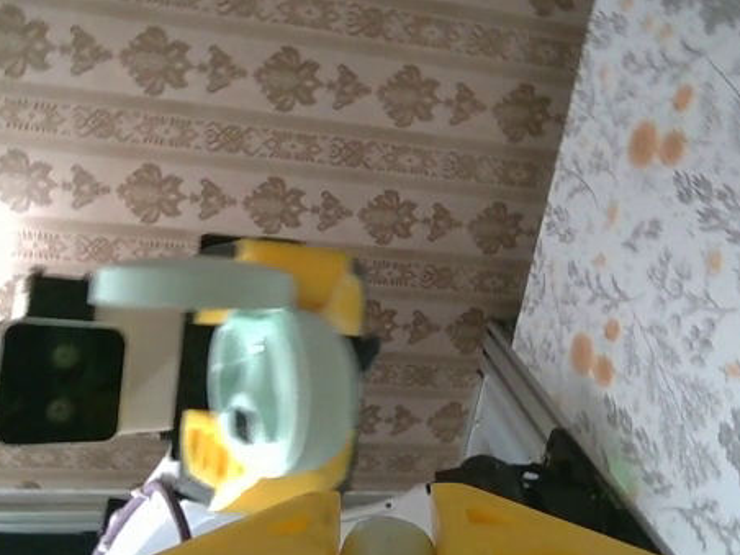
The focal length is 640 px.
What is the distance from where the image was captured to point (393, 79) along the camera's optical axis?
0.70 meters

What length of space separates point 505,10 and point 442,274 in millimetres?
313

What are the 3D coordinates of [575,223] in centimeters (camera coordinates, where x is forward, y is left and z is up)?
(64.1, -20.7, 5.4)

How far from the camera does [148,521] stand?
1.442ft

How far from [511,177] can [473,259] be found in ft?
0.36

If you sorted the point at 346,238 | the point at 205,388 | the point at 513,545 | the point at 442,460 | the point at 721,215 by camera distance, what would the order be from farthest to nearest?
the point at 442,460 > the point at 346,238 > the point at 721,215 > the point at 205,388 > the point at 513,545

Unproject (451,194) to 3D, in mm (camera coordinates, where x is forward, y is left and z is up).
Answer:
(765, -97, 100)

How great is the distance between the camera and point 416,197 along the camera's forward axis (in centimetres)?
76.0

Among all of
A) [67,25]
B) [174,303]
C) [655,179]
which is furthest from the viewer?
[67,25]

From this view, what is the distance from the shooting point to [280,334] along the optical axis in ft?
0.47

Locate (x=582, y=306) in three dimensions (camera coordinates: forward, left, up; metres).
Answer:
(0.620, -0.206, -0.029)

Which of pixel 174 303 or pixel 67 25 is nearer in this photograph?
pixel 174 303

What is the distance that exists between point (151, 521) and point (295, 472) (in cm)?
34.3

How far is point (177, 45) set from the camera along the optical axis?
2.154 feet

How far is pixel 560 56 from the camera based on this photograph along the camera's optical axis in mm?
723

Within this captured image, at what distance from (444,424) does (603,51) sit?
1.703ft

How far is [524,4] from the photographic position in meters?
0.70

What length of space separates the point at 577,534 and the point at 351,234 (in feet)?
2.29

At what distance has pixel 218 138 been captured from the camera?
69.8 cm

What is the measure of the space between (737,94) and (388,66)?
1.199 feet

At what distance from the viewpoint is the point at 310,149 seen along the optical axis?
719 mm

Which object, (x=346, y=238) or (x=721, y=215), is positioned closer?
(x=721, y=215)

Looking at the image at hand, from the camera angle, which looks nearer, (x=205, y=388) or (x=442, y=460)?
(x=205, y=388)
